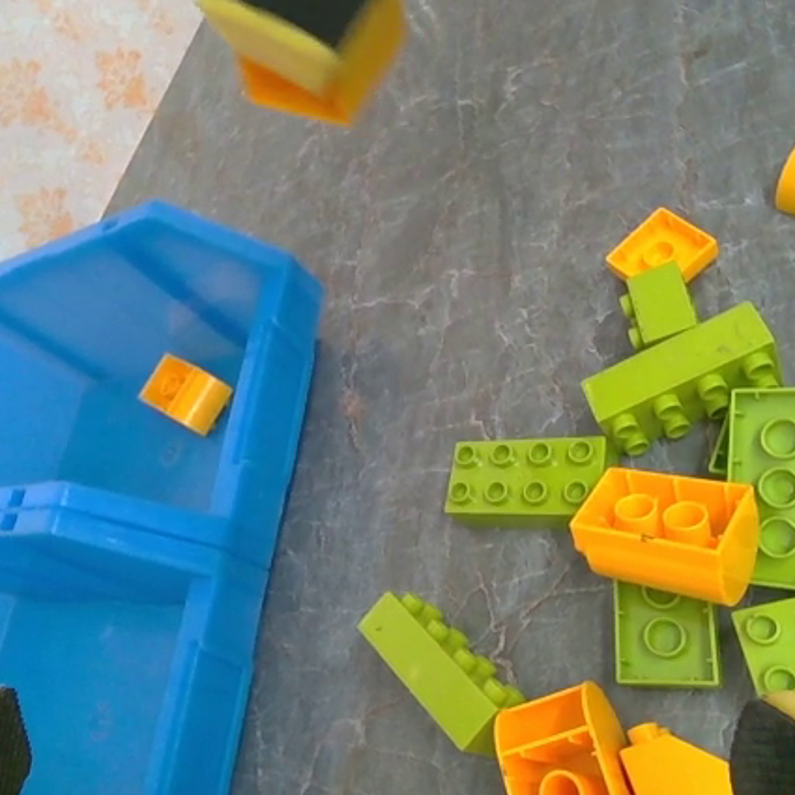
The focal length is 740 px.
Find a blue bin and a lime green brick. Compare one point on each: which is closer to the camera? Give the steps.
Blue bin: at (36, 537), depth ≈ 29.3 cm
Lime green brick: at (668, 644), depth ≈ 24.5 cm
Compare the depths: 24.5 < 29.3
Answer: lime green brick
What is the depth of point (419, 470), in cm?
33.9
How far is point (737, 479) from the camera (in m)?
0.24
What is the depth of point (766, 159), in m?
0.31
